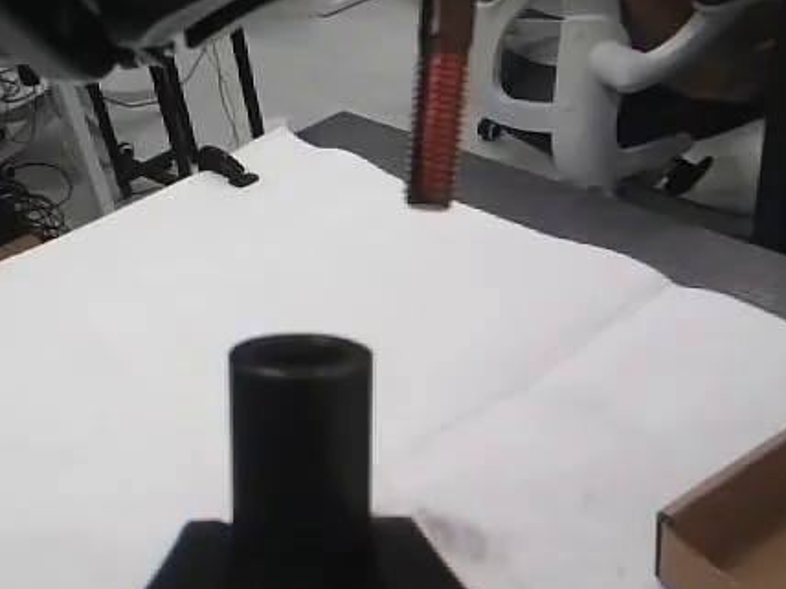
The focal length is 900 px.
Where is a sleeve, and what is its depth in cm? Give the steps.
Location: (298, 459)
Edges: (232, 483), (370, 483)
Size in pixels = 370 - 232 = 138 px
True size ≈ 1.7 cm
Distance = focal length × true size / size in pixels = 900 × 1.7 / 138 = 11.1 cm
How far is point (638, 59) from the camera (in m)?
1.30
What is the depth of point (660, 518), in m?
0.37
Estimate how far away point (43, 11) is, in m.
0.16
